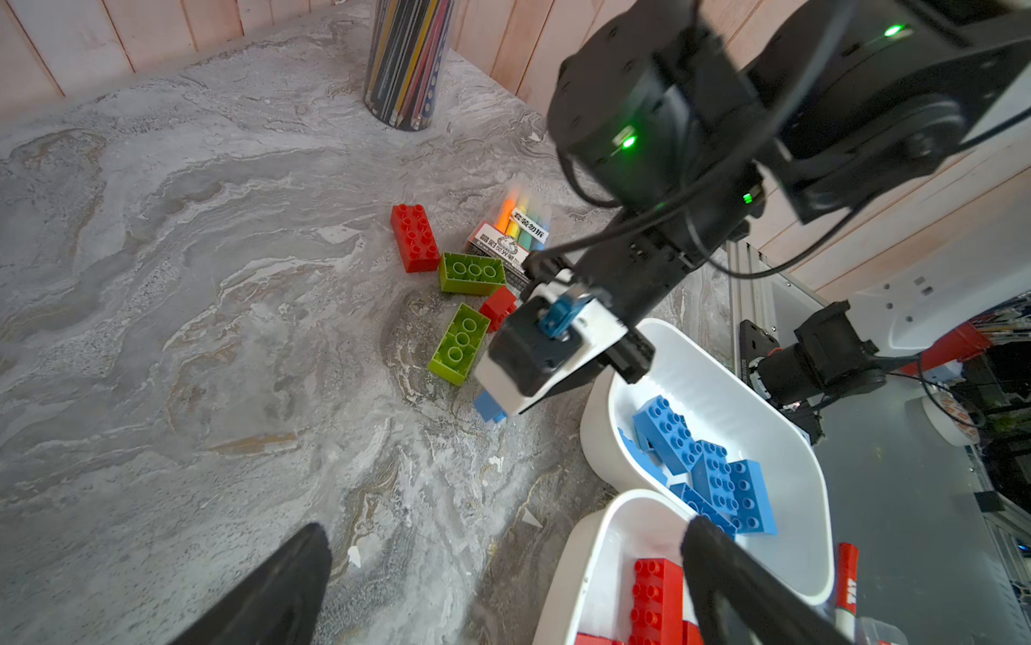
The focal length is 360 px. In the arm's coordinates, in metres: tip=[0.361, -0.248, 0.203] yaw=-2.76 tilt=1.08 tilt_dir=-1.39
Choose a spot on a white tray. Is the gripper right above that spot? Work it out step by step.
White tray: pixel (732, 417)
Where the gripper would land: (403, 569)
Error right in the picture ~ 0.338 m
Error up in the picture ~ 0.134 m
Picture right, in the arm's axes = (cos(yaw), sin(yaw)) = (cos(-2.76), sin(-2.76)) = (-0.928, -0.372)
Picture up, in the arm's axes = (-sin(yaw), cos(yaw)) = (0.372, -0.928)
Move = error right * picture right + error up * picture up = 0.338 * (-0.928, -0.372) + 0.134 * (0.372, -0.928) = (-0.264, -0.250) m
New position = tip + move = (0.361, -0.248) + (-0.264, -0.250) = (0.097, -0.498) m
Distance to move = sqrt((-0.264)**2 + (-0.250)**2) = 0.364 m
Lined up (within 0.02 m)? 0.364 >= 0.02, so no
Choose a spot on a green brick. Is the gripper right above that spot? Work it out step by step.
Green brick: pixel (452, 359)
Where the gripper would land: (403, 569)
Error right in the picture ~ 0.019 m
Error up in the picture ~ 0.140 m
Picture right, in the arm's axes = (cos(yaw), sin(yaw)) = (cos(-2.76), sin(-2.76)) = (-0.928, -0.372)
Picture up, in the arm's axes = (-sin(yaw), cos(yaw)) = (0.372, -0.928)
Move = error right * picture right + error up * picture up = 0.019 * (-0.928, -0.372) + 0.140 * (0.372, -0.928) = (0.034, -0.137) m
New position = tip + move = (0.361, -0.248) + (0.034, -0.137) = (0.395, -0.385) m
Distance to move = sqrt(0.034**2 + (-0.137)**2) = 0.141 m
Lined up (within 0.02 m)? 0.141 >= 0.02, so no
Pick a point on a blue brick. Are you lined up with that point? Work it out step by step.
Blue brick: pixel (746, 471)
Where the gripper would land: (403, 569)
Error right in the picture ~ 0.330 m
Error up in the picture ~ 0.078 m
Picture right, in the arm's axes = (cos(yaw), sin(yaw)) = (cos(-2.76), sin(-2.76)) = (-0.928, -0.372)
Picture up, in the arm's axes = (-sin(yaw), cos(yaw)) = (0.372, -0.928)
Move = error right * picture right + error up * picture up = 0.330 * (-0.928, -0.372) + 0.078 * (0.372, -0.928) = (-0.277, -0.195) m
New position = tip + move = (0.361, -0.248) + (-0.277, -0.195) = (0.084, -0.443) m
Distance to move = sqrt((-0.277)**2 + (-0.195)**2) = 0.339 m
Lined up (within 0.02 m)? 0.339 >= 0.02, so no
